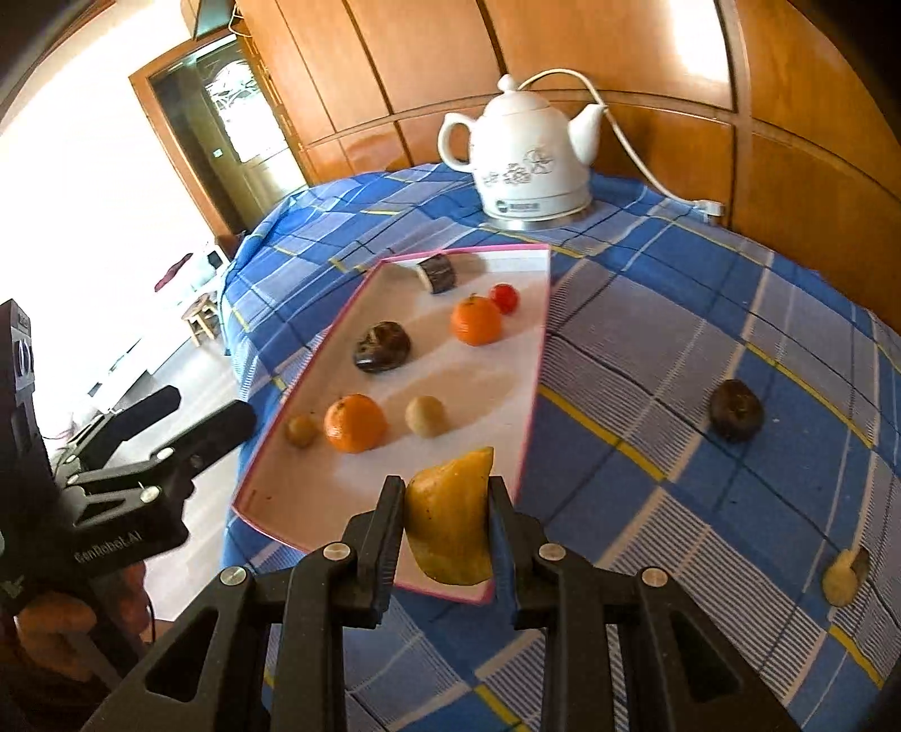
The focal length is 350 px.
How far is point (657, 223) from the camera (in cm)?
32.7
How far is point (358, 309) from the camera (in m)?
0.334
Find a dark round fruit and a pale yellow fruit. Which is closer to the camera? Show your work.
Dark round fruit: at (383, 349), depth ≈ 27.0 cm
Pale yellow fruit: at (427, 418), depth ≈ 21.7 cm
Compare the depths: 21.7 < 27.0
Closer to the camera: pale yellow fruit
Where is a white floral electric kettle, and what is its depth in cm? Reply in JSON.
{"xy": [530, 159], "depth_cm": 30.7}
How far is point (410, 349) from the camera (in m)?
0.295
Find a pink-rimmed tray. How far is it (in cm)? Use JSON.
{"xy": [298, 496], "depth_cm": 23.1}
